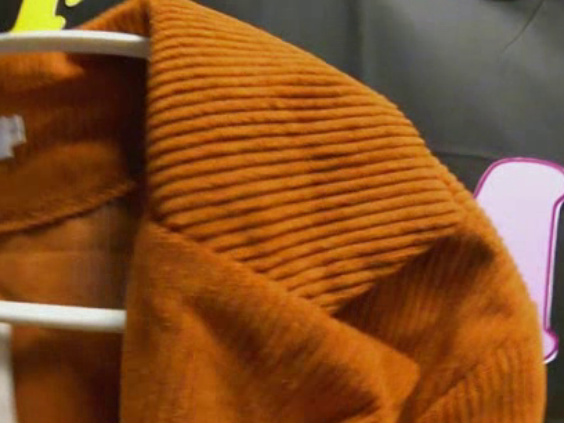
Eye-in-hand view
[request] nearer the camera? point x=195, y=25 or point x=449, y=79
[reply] Point x=195, y=25.
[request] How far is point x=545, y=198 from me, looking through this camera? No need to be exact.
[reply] 51 cm.
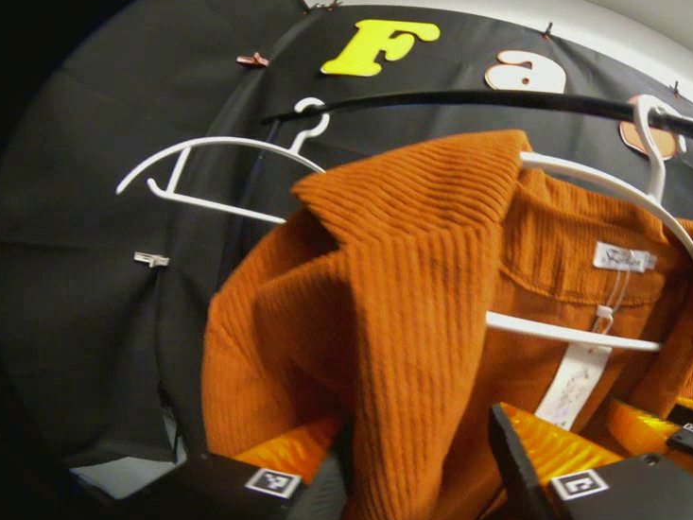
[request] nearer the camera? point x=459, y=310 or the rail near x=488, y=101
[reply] Point x=459, y=310.
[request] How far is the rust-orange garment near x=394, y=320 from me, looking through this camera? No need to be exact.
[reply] 9 cm.
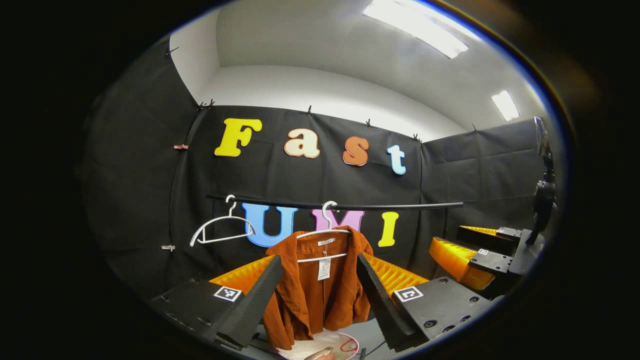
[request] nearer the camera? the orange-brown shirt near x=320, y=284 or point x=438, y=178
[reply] The orange-brown shirt near x=320, y=284.
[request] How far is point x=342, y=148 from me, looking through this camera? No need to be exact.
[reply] 109 cm.
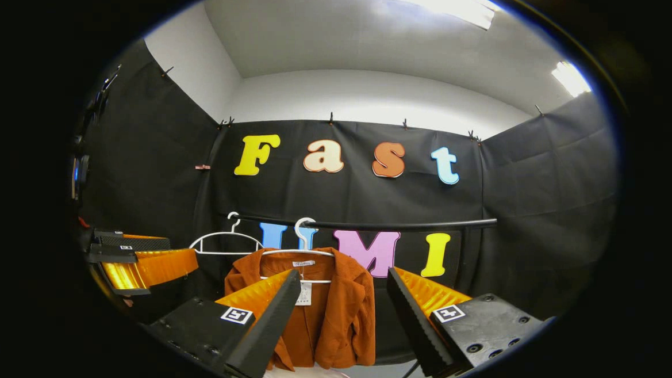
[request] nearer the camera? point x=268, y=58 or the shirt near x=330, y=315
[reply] The shirt near x=330, y=315.
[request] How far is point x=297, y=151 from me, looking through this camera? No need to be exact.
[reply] 107 cm.
